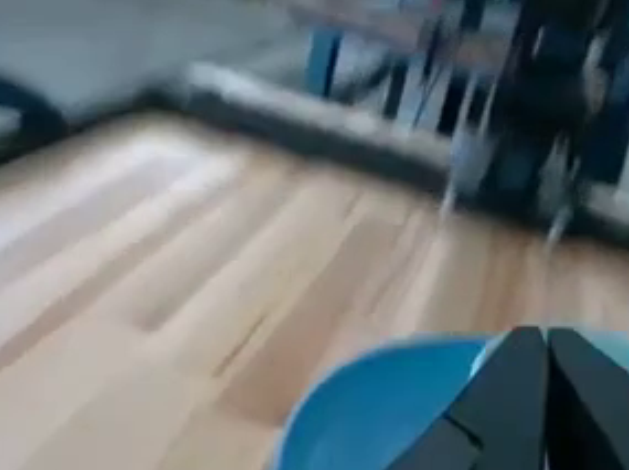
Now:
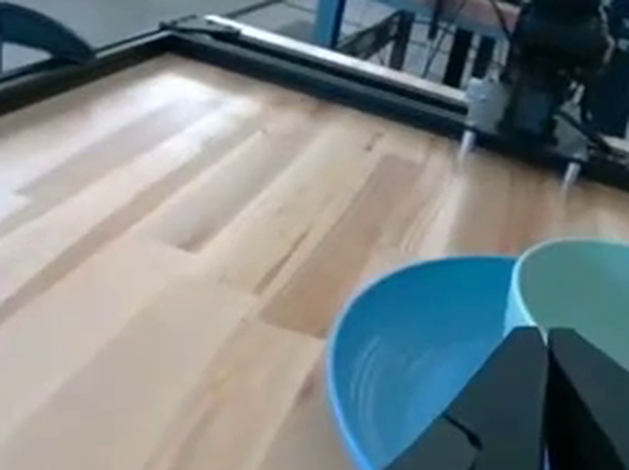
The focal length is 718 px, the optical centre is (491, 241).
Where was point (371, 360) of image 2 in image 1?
[328, 456]
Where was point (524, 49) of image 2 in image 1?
[505, 108]
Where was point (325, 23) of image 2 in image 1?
[318, 65]
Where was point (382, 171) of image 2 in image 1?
[359, 235]
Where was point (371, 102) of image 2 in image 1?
[354, 160]
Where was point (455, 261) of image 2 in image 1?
[425, 346]
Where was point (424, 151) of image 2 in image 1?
[405, 211]
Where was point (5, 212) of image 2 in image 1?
out of view
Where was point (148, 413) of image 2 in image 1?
out of view
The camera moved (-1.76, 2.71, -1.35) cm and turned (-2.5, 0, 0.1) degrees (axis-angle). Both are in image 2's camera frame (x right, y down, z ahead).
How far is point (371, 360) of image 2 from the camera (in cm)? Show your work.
In image 1: (328, 456)
Lens distortion: small
Corrected for the turn = (328, 456) rotated by (2.5, 0, -0.1) degrees = (330, 423)
Shift in y = 423 - 360 = 63 px
Pixels from centre = 423 - 241 = 182 px
Depth = (focal length · move down - pixels from centre · move ahead) / shift = (718 · 2.71 - 182 · (-1.35)) / 63 = (1945.78 - (-245.7)) / 63 = 2191.48 / 63 = 34.8 cm
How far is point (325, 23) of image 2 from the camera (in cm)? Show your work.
In image 1: (318, 65)
Lens distortion: small
Corrected for the turn = (318, 65) rotated by (2.5, 0, -0.1) degrees = (316, 32)
Shift in x = 316 - 325 = -9 px, too small to triangulate
Depth by eye ≈ 184.7 cm
